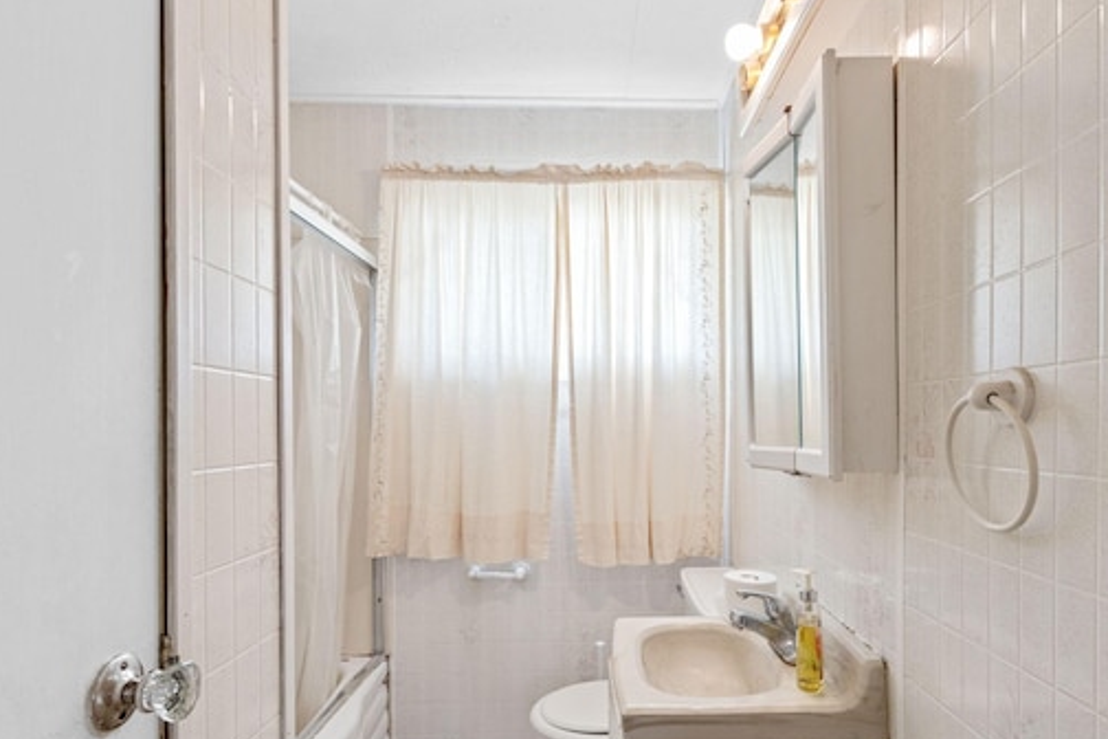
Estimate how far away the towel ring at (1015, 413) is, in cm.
83.2
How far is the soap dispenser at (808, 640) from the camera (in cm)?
132.9
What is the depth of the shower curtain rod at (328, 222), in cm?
208.8
